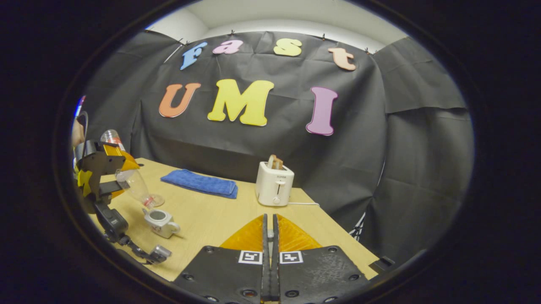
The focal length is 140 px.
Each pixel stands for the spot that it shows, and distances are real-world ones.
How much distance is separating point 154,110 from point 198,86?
1.225 ft

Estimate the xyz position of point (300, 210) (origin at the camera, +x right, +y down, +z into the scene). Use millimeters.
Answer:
(141, 210, 534)

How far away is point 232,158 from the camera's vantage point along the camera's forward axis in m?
0.724

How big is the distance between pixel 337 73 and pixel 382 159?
616 millimetres

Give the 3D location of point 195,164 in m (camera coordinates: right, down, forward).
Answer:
(-0.414, 0.000, 0.747)

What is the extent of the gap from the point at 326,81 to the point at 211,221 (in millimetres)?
894

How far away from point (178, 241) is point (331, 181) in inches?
28.18

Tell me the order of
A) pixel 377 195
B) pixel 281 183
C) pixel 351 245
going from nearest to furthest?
1. pixel 351 245
2. pixel 281 183
3. pixel 377 195

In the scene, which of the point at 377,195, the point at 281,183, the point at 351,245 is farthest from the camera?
the point at 377,195

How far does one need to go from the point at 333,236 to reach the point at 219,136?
28.43 inches

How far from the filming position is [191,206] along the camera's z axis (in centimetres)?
40.1

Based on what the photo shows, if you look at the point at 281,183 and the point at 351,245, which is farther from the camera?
the point at 281,183

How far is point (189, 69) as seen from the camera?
0.643 meters

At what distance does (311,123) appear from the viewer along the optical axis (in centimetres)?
63.9

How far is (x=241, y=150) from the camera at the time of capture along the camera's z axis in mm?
708

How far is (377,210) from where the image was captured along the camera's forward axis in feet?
1.785

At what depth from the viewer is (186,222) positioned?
0.999ft

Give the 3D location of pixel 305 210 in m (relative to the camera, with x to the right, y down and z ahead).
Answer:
(0.162, 0.213, 0.532)

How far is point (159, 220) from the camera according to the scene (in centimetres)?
19.7

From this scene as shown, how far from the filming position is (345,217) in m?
0.671

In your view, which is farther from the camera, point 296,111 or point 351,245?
point 296,111

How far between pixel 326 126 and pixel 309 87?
0.263m

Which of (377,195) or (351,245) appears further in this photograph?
(377,195)
